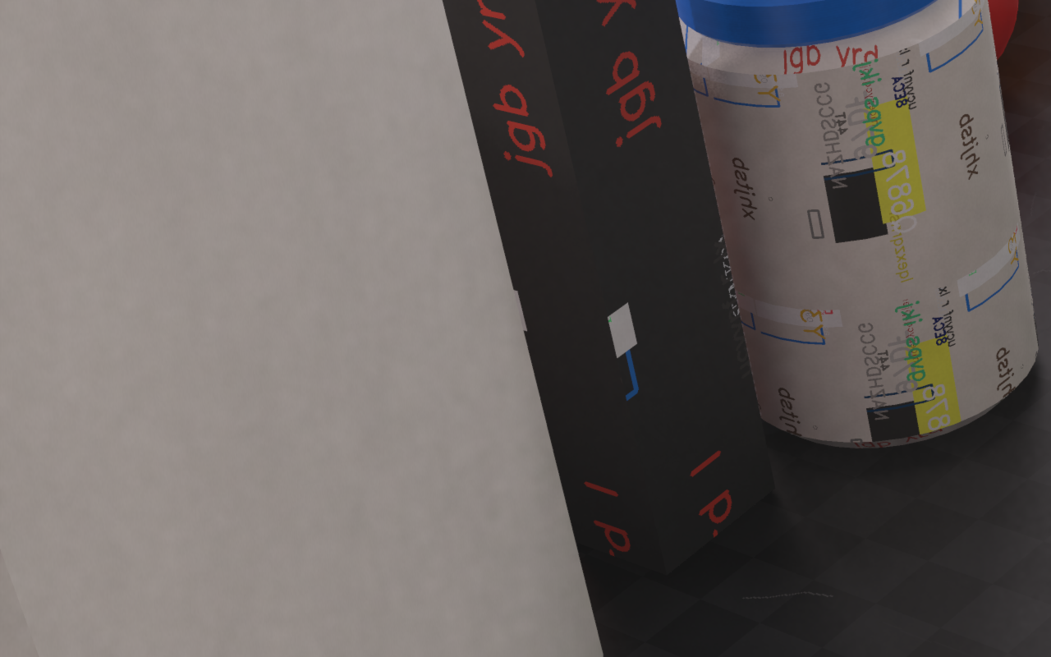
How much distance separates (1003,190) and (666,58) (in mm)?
115

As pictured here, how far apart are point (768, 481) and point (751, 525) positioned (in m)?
0.016

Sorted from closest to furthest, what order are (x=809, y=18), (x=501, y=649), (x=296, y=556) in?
(x=296, y=556) < (x=501, y=649) < (x=809, y=18)

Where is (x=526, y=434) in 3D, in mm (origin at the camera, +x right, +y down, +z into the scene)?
(0, 26, 726)

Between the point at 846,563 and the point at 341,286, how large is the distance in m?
0.257

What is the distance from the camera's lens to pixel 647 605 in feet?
2.622

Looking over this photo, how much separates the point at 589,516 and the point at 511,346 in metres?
0.112

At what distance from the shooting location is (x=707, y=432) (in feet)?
2.649

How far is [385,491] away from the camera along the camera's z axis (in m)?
0.595

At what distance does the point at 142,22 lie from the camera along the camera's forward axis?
1.590 ft

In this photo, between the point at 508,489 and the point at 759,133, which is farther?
the point at 759,133

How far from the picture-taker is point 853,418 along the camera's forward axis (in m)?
0.831

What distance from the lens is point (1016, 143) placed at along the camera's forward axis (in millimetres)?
982

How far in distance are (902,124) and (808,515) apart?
112 millimetres

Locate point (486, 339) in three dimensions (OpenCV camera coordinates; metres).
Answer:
(-0.009, 0.003, 0.696)

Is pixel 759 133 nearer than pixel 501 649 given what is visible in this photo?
No

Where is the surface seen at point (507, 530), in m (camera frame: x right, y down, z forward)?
(-0.004, 0.047, 0.694)

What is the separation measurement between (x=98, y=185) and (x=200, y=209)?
48 millimetres

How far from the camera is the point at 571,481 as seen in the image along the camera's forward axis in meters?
0.818

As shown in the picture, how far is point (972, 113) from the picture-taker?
0.800 meters

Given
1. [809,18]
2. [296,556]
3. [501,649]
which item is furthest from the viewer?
[809,18]

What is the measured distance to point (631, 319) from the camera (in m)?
0.776
